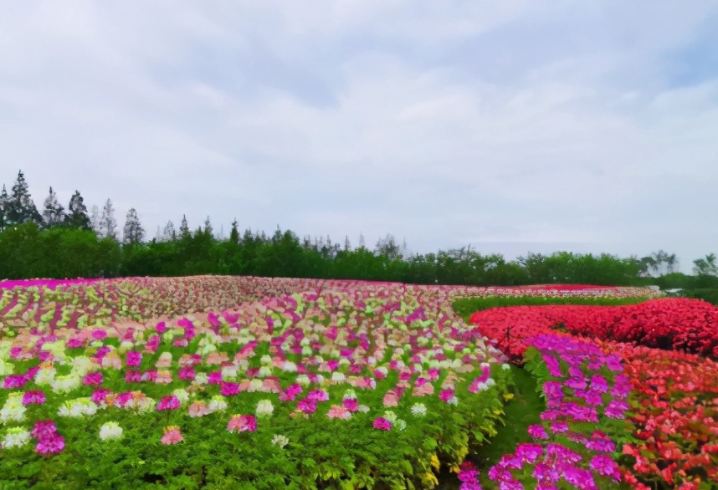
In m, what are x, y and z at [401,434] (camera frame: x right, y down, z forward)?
(0.31, 1.49, 4.06)

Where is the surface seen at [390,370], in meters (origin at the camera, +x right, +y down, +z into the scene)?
(0.32, 1.37, 5.64)

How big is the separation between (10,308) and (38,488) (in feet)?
29.1

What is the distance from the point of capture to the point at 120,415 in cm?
364

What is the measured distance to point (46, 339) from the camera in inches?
233

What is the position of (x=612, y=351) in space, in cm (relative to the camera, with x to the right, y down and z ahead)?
(340, 144, 731)

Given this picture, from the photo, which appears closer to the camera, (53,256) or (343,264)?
(53,256)

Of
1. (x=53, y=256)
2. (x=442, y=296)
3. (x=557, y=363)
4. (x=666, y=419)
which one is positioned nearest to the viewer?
(x=666, y=419)

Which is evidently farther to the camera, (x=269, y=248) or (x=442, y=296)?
(x=269, y=248)

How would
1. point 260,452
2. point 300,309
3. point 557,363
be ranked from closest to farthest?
point 260,452 → point 557,363 → point 300,309

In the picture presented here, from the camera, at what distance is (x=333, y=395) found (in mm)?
4463

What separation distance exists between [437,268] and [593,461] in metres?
21.0

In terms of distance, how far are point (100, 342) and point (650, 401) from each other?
6092mm

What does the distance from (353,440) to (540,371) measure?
3591 mm

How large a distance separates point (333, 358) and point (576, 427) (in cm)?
247

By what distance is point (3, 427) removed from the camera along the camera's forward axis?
11.0ft

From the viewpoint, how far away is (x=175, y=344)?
19.6 feet

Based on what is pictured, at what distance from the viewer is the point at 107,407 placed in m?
3.68

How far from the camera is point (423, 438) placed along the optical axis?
421 centimetres

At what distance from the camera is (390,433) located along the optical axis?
404cm

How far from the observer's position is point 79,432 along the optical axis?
3.33 m

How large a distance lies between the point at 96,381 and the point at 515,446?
4053 millimetres

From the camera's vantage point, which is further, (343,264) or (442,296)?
(343,264)
